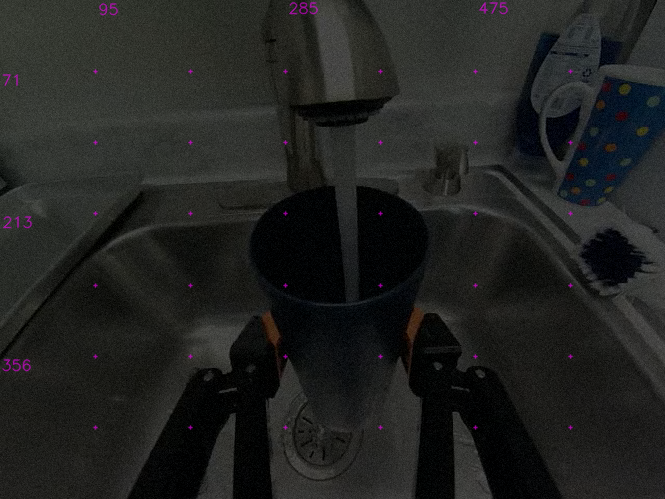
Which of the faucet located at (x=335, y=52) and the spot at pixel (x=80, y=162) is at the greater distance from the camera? the spot at pixel (x=80, y=162)
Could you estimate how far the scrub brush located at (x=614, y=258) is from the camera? about 211 millimetres
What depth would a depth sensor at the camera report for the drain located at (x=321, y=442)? about 338 millimetres
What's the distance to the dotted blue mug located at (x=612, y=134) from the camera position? about 258 millimetres
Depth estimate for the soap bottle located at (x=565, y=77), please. about 290 millimetres
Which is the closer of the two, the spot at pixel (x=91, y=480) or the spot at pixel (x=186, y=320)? the spot at pixel (x=91, y=480)
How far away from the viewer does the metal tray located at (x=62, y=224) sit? about 341 millimetres
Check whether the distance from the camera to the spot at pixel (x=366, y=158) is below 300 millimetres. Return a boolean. false
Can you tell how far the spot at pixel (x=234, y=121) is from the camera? about 367 millimetres
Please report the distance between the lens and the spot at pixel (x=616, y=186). about 294 millimetres
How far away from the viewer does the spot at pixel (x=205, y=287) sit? about 393 millimetres
